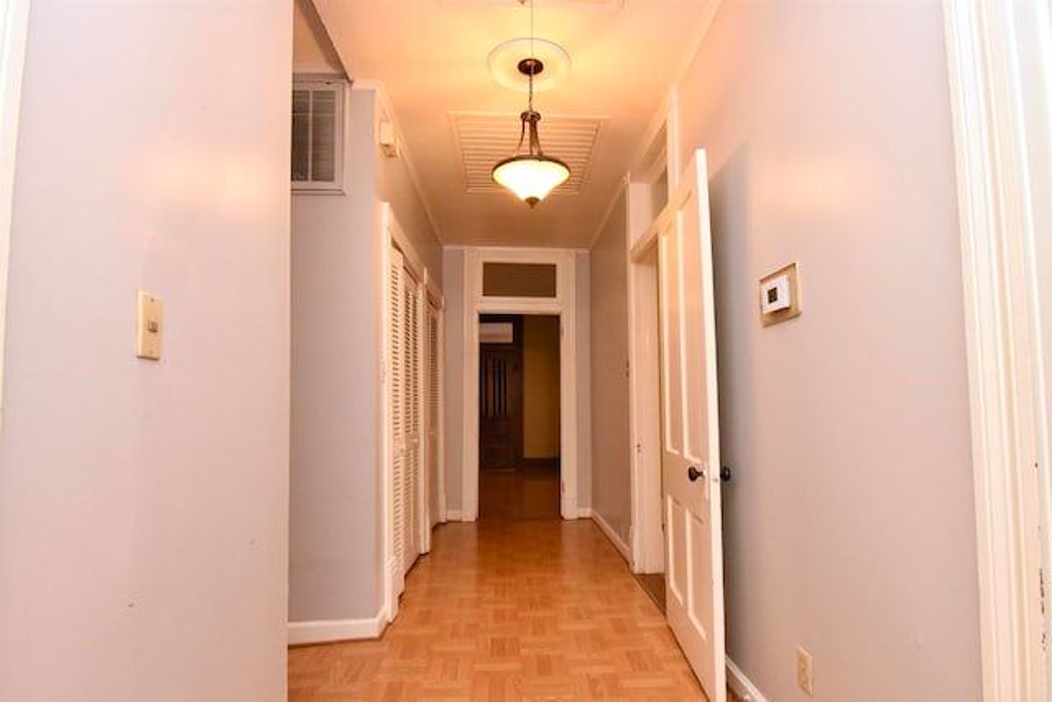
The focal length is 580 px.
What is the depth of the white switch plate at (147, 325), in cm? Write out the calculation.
Opposite edges: (149, 293), (149, 359)
Real span ≈ 11.8 cm
Span in pixels = 359 − 293 = 66 px
Depth = focal length × real span / span in pixels = 580 × 11.8 / 66 = 103.7 cm
